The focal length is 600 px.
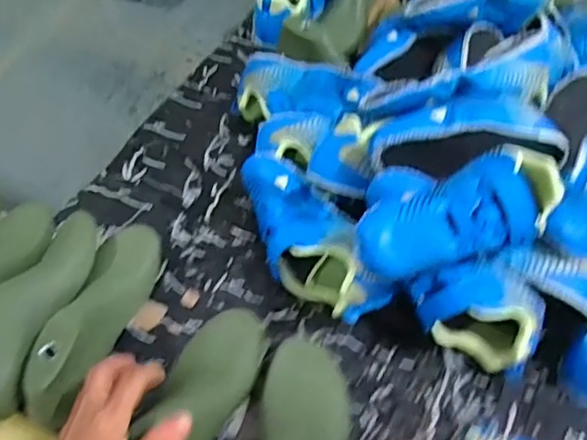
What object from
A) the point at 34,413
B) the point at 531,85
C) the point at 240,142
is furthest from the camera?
the point at 240,142

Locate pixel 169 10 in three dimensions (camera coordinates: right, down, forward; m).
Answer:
(-0.210, -0.355, 0.997)

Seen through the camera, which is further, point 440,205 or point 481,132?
point 481,132

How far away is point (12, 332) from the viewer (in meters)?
0.50

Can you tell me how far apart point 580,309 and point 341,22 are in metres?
0.49

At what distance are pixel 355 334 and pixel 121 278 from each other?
9.37 inches

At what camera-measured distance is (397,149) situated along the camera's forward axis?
55.8 cm

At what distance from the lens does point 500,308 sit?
53.4cm

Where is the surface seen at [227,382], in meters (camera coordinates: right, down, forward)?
(-0.058, 0.143, 0.520)

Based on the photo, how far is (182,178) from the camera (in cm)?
70.8

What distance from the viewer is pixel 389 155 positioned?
0.56 m

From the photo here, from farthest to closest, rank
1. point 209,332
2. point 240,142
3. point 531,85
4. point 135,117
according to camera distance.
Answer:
point 135,117 → point 240,142 → point 531,85 → point 209,332

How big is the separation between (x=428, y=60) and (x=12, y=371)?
1.926 ft

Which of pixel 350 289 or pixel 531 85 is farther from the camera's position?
pixel 531 85

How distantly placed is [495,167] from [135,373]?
1.085ft

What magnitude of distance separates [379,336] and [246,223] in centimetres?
19.3

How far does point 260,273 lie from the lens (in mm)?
638

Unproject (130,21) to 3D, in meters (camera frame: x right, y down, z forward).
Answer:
(-0.269, -0.326, 0.962)

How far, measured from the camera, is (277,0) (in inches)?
32.71

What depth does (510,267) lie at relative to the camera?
23.14 inches

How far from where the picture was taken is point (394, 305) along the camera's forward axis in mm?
625

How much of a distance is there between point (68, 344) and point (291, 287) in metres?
0.23

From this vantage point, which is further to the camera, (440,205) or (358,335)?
(358,335)
